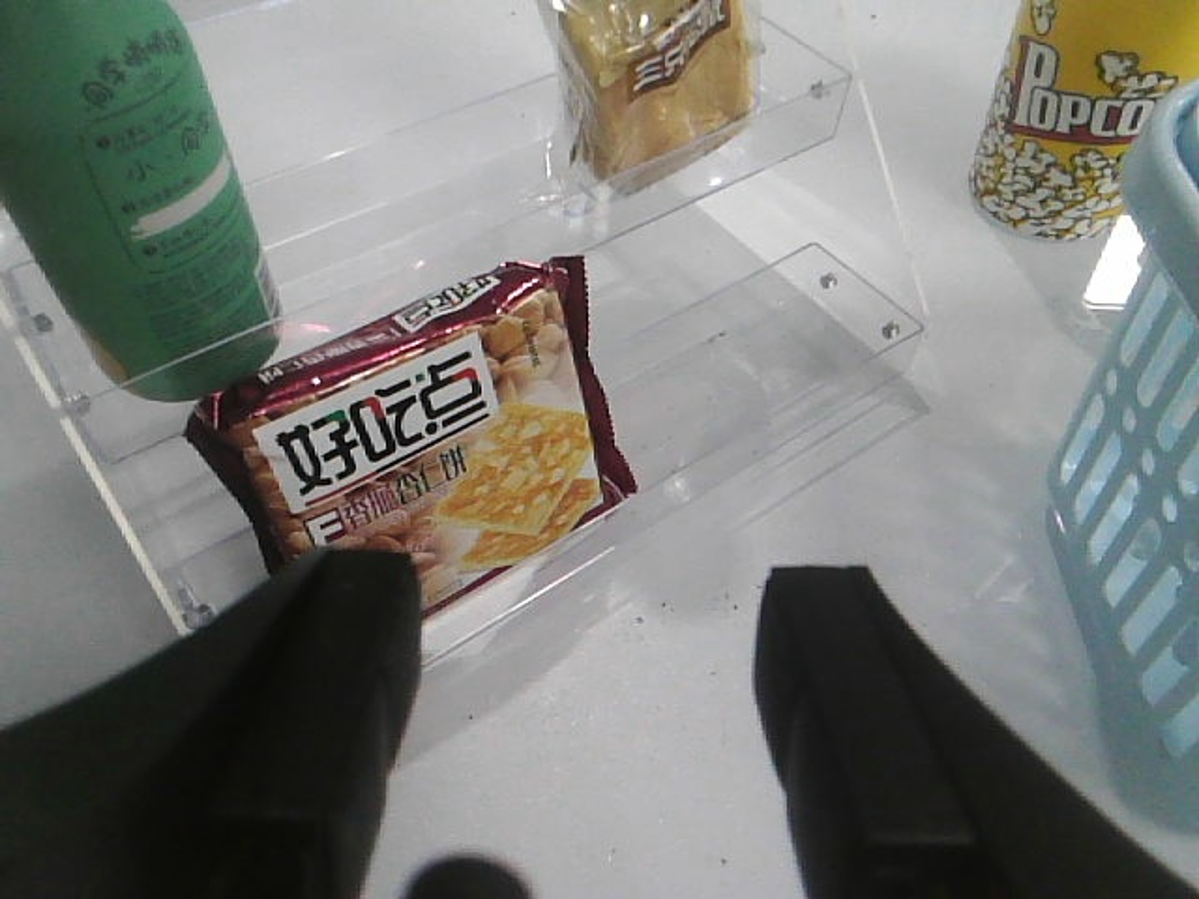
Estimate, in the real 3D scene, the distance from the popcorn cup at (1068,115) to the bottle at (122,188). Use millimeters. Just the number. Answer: 444
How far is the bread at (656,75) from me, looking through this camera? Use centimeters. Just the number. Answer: 35.1
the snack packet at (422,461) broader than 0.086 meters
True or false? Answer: True.
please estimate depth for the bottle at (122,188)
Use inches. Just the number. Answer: 10.2
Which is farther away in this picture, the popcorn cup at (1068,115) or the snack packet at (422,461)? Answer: popcorn cup
